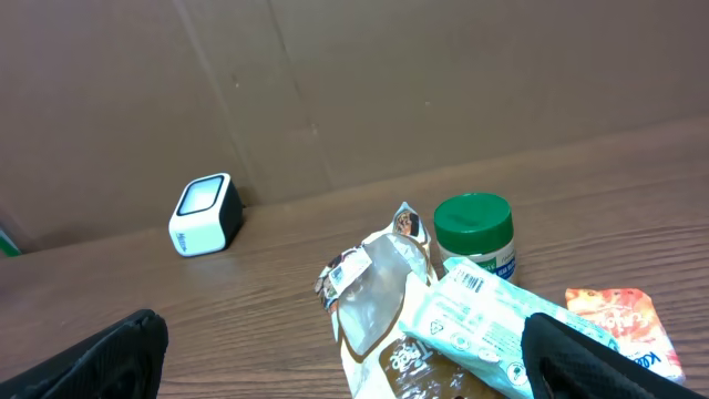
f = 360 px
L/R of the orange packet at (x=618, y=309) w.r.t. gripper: right
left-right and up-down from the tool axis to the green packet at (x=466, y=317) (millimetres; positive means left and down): [-78, 104]
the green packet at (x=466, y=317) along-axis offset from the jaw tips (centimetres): 11.7
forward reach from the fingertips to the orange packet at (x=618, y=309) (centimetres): 12.8
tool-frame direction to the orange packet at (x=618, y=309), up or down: down
